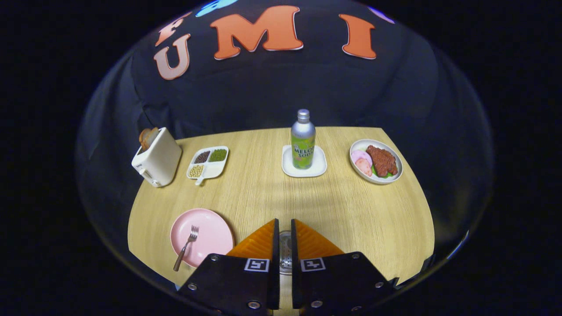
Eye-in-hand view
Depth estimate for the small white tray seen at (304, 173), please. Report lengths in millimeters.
411 millimeters
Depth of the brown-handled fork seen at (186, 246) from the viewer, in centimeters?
25.2 centimeters
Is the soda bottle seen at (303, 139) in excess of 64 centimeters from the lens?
No
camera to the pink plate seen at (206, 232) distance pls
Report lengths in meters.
0.291 meters
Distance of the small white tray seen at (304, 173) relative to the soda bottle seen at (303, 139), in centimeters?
12.9 centimeters
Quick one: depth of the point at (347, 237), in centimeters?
26.5 centimeters
